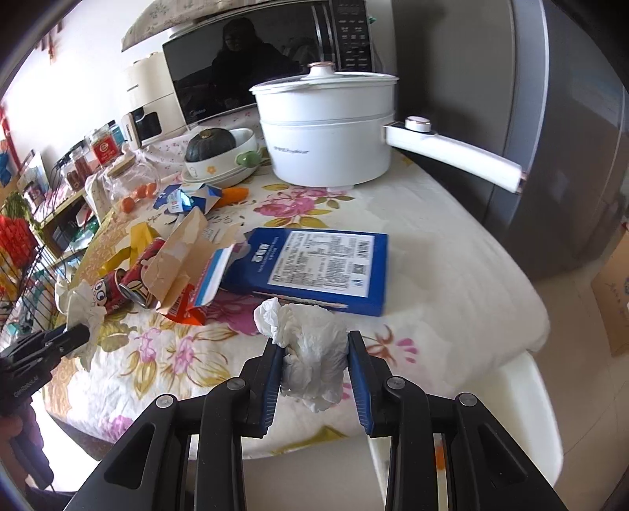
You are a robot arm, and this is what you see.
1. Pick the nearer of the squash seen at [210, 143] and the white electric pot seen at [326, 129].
the white electric pot
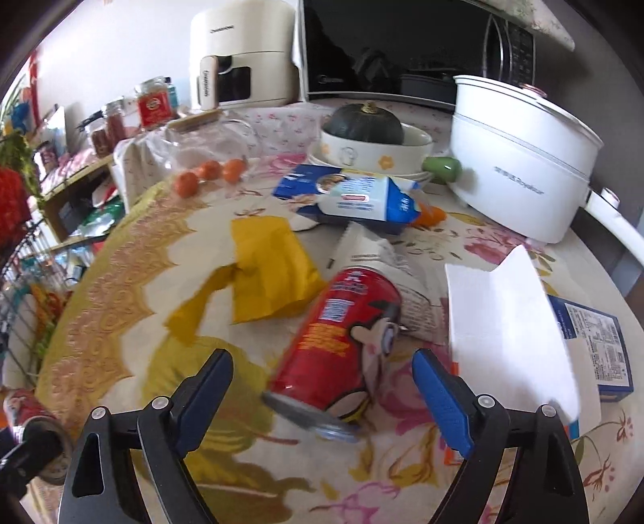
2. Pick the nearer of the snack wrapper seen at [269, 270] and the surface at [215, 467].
the surface at [215, 467]
